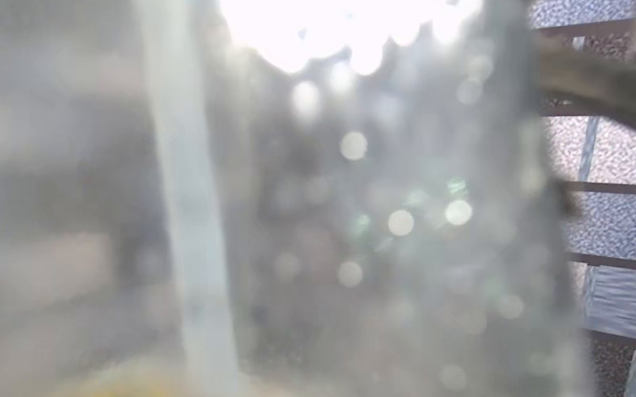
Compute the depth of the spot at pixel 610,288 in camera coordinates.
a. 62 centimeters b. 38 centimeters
a
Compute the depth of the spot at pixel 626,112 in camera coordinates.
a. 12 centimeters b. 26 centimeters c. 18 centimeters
a
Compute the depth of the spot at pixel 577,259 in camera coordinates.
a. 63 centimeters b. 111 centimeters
a
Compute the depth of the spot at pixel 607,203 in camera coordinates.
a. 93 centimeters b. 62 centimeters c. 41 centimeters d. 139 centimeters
b
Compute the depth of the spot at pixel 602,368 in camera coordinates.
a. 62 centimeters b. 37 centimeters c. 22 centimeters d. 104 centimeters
a
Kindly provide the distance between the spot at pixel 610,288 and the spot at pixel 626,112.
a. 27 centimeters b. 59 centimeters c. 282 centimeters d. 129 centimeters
b
